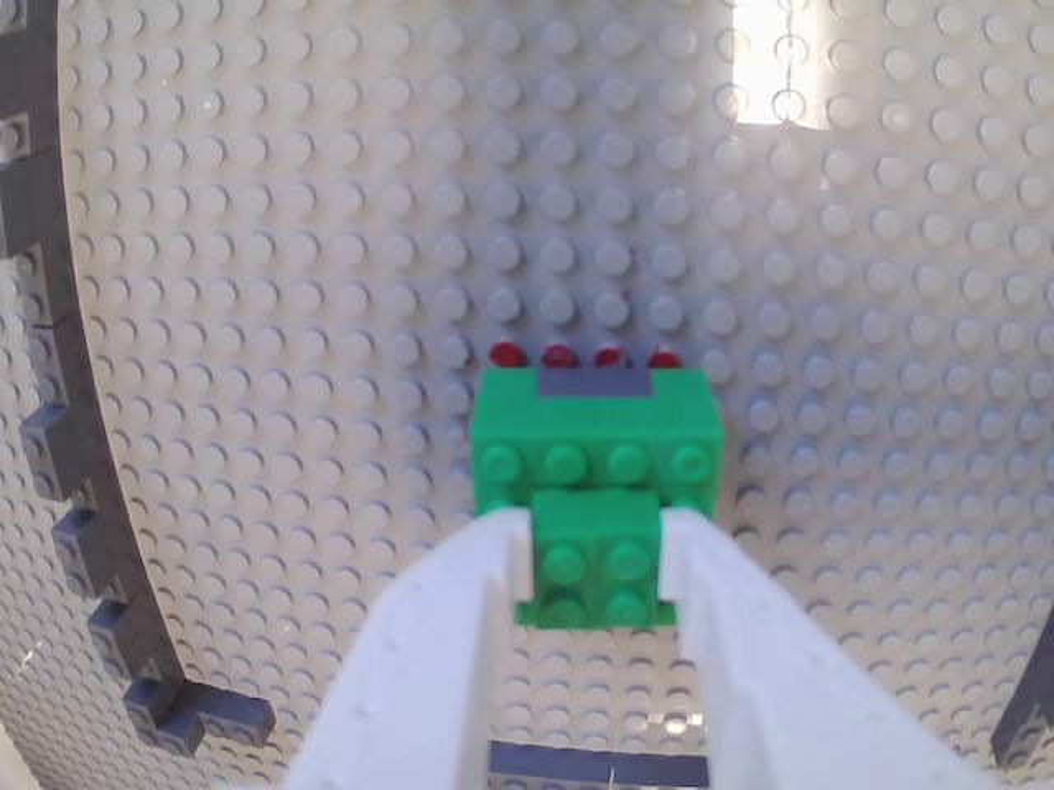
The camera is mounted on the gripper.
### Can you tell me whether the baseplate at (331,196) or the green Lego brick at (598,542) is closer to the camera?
the green Lego brick

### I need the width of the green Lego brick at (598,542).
roughly 1.6 centimeters

